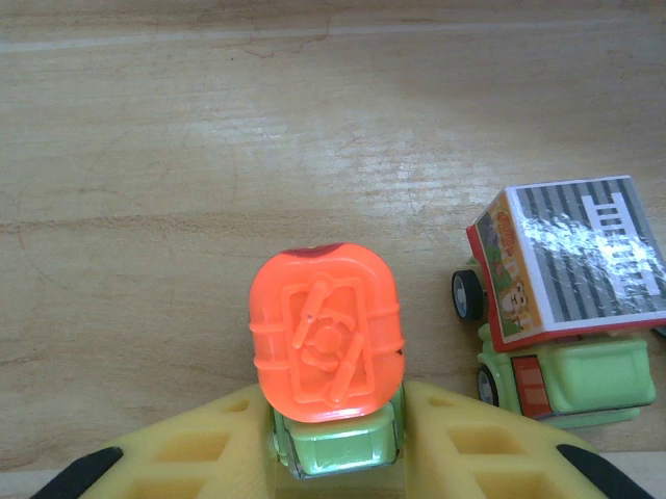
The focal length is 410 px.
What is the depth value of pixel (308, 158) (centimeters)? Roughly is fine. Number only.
12
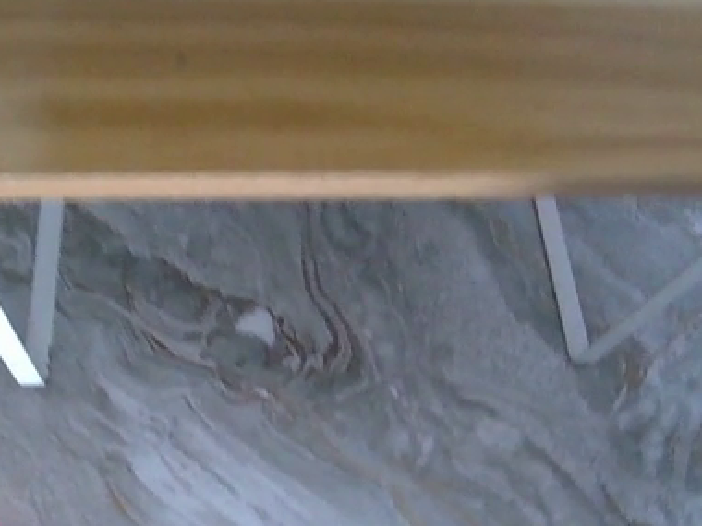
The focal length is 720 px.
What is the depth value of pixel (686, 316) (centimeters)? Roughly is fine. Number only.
42
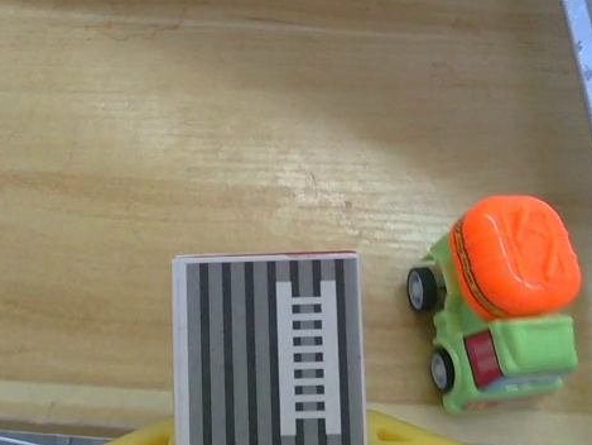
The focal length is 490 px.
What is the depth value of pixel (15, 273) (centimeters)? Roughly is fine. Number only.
14
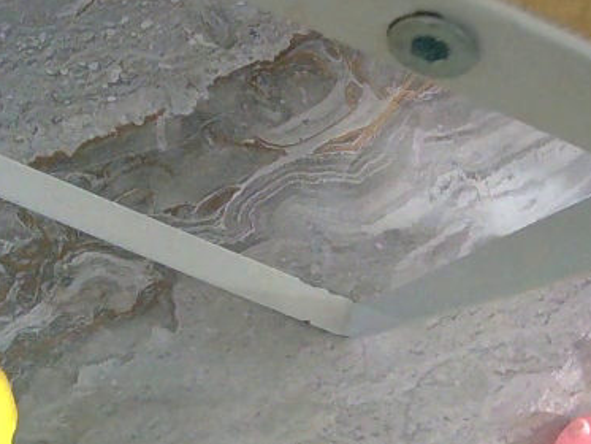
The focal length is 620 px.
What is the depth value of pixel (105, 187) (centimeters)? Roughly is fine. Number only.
20
